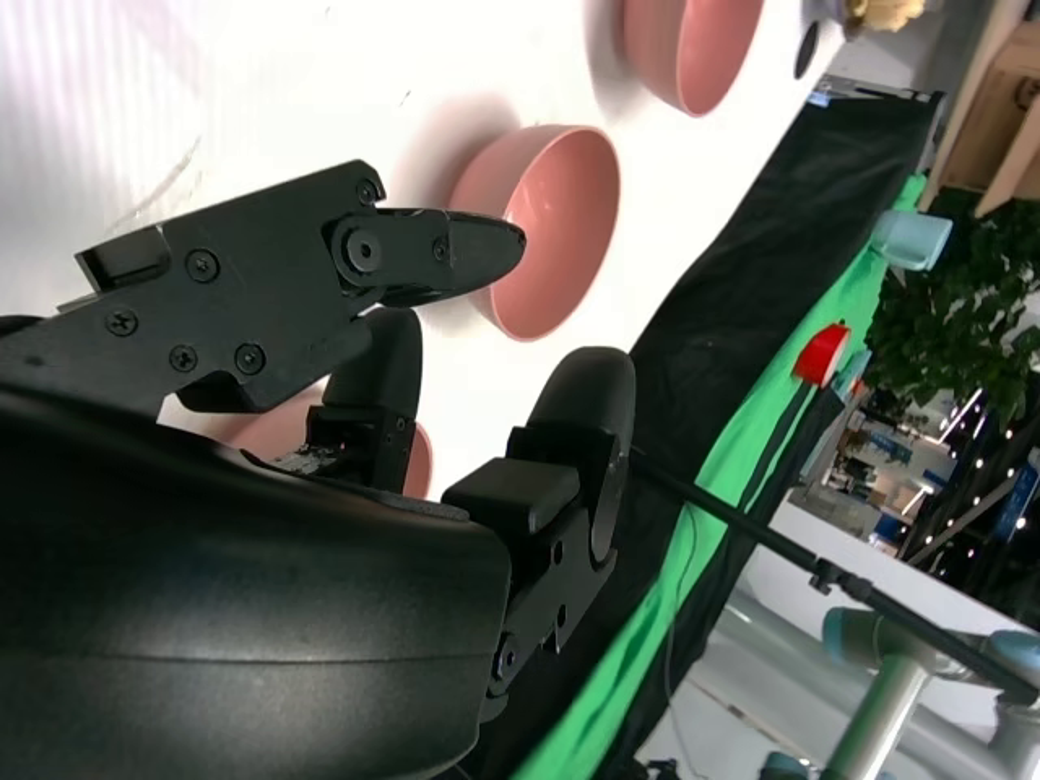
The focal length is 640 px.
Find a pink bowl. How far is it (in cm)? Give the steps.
Position in the image: (550, 177)
Edges: (519, 130), (570, 315)
Apparent size = sqrt((570 - 519)**2 + (315 - 130)**2) = 192 px
Real size ~ 10.9 cm
Depth = focal length * real size / apparent size = 640 * 10.9 / 192 = 36.3 cm
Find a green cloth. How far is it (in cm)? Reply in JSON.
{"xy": [576, 746], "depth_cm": 81.6}
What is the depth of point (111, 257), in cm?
7.3
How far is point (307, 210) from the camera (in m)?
0.085
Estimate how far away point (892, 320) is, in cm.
339.6
